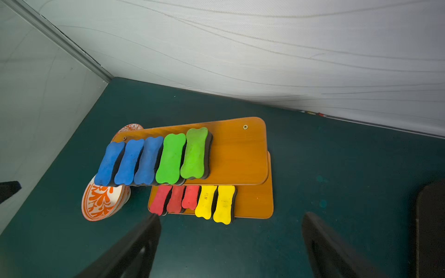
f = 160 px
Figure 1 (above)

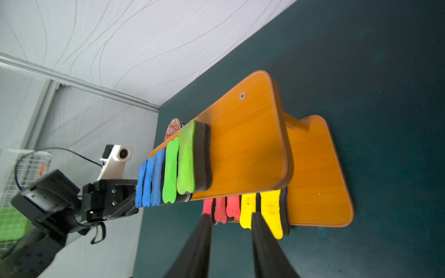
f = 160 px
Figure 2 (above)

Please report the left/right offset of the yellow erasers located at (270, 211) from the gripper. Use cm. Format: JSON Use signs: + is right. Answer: {"right_cm": 6}
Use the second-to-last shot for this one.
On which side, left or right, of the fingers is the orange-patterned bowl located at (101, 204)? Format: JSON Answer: {"result": "left"}
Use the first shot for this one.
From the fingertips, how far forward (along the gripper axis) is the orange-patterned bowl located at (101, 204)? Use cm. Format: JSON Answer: {"result_cm": 21}
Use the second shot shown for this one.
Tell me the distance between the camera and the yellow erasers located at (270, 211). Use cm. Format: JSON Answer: {"result_cm": 22}
